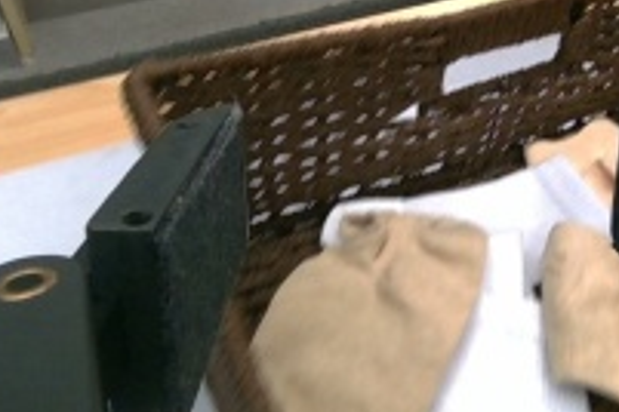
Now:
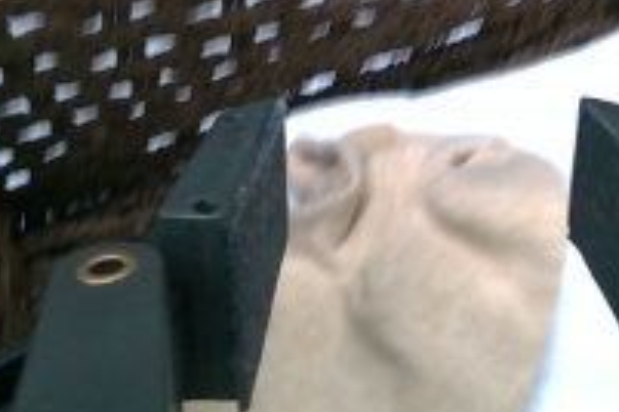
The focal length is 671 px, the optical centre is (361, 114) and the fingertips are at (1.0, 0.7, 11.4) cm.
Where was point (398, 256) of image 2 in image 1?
[404, 263]
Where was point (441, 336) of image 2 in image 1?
[426, 297]
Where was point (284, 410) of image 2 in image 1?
[346, 337]
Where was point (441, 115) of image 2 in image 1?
[422, 206]
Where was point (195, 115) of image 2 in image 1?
[284, 203]
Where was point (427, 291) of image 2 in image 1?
[419, 278]
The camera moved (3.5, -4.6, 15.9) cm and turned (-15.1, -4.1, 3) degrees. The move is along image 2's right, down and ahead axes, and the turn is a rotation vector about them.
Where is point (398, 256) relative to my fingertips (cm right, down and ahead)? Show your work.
Same point in image 1: (404, 263)
Lens distortion: small
Corrected for the turn = (404, 263) rotated by (15.1, 4.1, -3) degrees = (454, 81)
Disparity in y = 81 - 256 = -175 px
Pixels from centre = 81 - 114 = -33 px
Depth = (focal length × move down - pixels from centre × move ahead) / disparity = (671 × (-4.6) - (-33) × 15.9) / (-175) = (-3086.6 - (-524.7)) / (-175) = -2561.9 / (-175) = 14.6 cm
Right of the camera = (x - centre x) × depth / focal length = (398 - 361) × 14.6 / 671 = 0.8 cm
Down from the camera = (y - centre y) × depth / focal length = (256 - 114) × 14.6 / 671 = 3.1 cm
Offset = (right, down, depth) - fingertips = (0.8, 3.1, 14.6) - (1.0, 0.7, 11.4) = (-0.2, 2.4, 3.2) cm
Is that point where the fingertips would close? no
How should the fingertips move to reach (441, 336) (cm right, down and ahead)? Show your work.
Same point in image 1: (426, 297)
Lens distortion: small
Corrected for the turn = (426, 297) rotated by (15.1, 4.1, -3) degrees = (477, 112)
Disparity in y = 112 - 336 = -224 px
Pixels from centre = 112 - 114 = -2 px
Depth = (focal length × move down - pixels from centre × move ahead) / disparity = (671 × (-4.6) - (-2) × 15.9) / (-224) = (-3086.6 - (-31.8)) / (-224) = -3054.8 / (-224) = 13.6 cm
Right of the camera = (x - centre x) × depth / focal length = (441 - 361) × 13.6 / 671 = 1.6 cm
Down from the camera = (y - centre y) × depth / focal length = (336 - 114) × 13.6 / 671 = 4.5 cm
Offset = (right, down, depth) - fingertips = (1.6, 4.5, 13.6) - (1.0, 0.7, 11.4) = (0.6, 3.8, 2.2) cm
Is that point where the fingertips would close? no
